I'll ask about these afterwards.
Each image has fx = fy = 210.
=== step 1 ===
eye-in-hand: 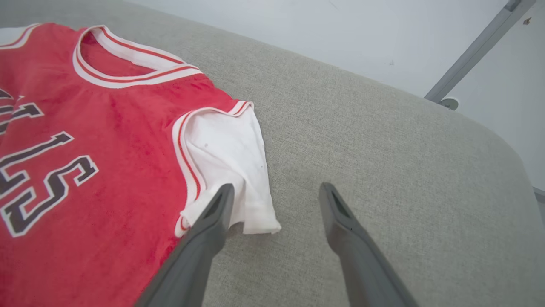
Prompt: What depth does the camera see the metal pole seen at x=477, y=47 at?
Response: ~37.2 centimeters

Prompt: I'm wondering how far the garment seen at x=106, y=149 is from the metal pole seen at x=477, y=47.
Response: ~59.7 centimeters

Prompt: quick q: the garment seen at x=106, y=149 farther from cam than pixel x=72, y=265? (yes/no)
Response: yes

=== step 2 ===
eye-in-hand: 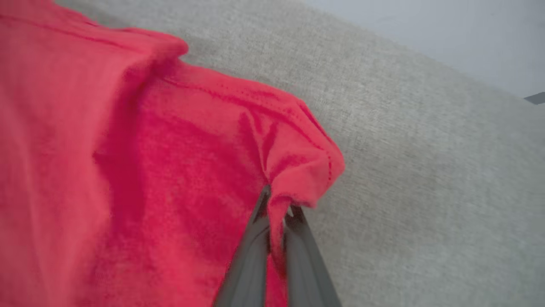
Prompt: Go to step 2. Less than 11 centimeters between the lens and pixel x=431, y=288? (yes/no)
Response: no

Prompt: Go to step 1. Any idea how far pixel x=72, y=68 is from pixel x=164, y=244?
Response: ~22.2 centimeters

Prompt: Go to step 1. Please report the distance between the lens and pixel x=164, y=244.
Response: ~15.3 centimeters

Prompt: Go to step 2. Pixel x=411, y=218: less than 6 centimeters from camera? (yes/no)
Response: no

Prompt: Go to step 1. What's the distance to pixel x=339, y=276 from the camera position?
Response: ~16.9 centimeters

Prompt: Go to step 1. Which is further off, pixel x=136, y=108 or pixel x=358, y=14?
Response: pixel x=358, y=14

